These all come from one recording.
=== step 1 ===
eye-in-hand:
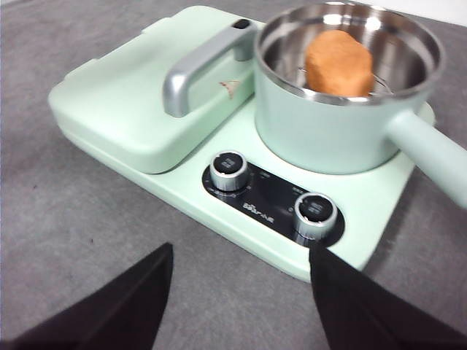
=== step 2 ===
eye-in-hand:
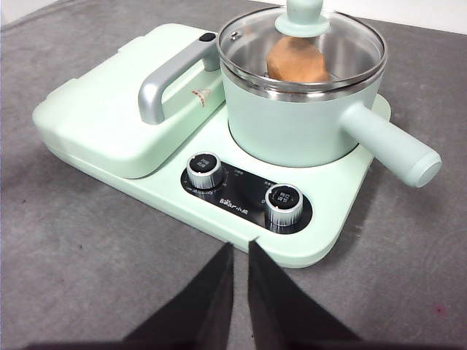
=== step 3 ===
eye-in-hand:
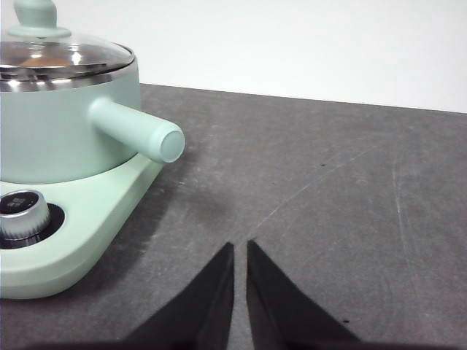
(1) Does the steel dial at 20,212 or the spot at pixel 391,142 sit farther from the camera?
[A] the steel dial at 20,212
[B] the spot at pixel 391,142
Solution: [B]
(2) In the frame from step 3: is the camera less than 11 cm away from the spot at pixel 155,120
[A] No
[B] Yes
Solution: [A]
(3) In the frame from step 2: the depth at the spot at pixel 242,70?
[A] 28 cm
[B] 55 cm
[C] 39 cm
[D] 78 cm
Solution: [A]
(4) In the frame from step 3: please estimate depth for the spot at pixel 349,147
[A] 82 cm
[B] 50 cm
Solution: [B]
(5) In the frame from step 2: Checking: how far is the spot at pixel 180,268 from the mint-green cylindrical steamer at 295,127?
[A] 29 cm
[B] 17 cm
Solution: [B]
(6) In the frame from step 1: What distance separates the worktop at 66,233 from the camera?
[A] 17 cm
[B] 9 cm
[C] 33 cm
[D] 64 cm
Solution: [C]
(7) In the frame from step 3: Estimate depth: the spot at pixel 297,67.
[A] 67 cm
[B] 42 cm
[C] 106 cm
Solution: [A]
